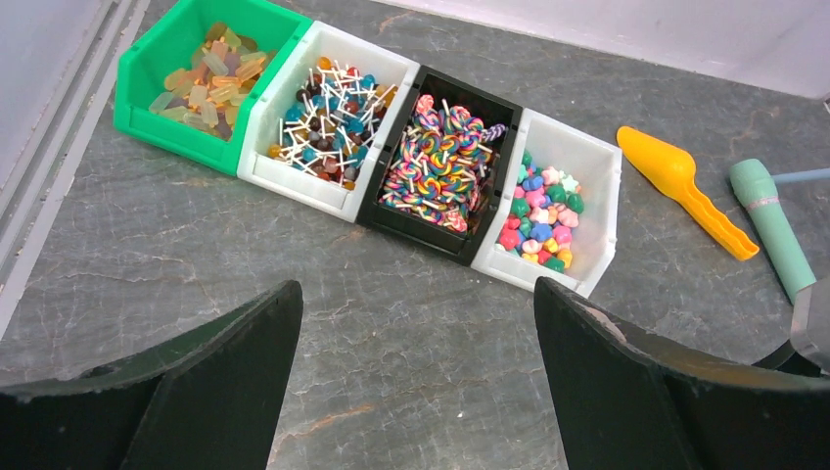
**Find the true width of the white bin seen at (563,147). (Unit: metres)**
0.12 metres

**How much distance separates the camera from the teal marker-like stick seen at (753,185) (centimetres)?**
56 centimetres

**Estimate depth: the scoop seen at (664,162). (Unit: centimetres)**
55 centimetres

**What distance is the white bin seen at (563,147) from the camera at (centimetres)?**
48 centimetres

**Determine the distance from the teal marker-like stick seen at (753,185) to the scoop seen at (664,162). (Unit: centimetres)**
14 centimetres

